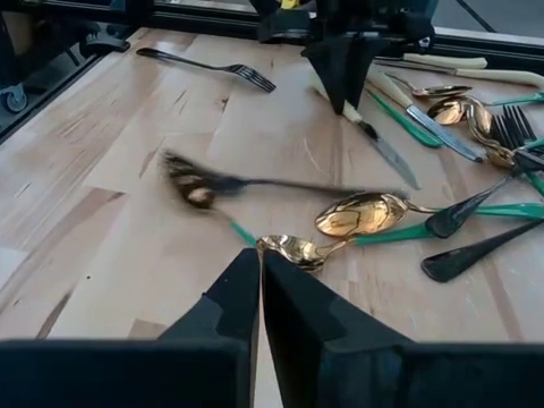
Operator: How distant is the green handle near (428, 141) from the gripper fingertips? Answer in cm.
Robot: 33.8 cm
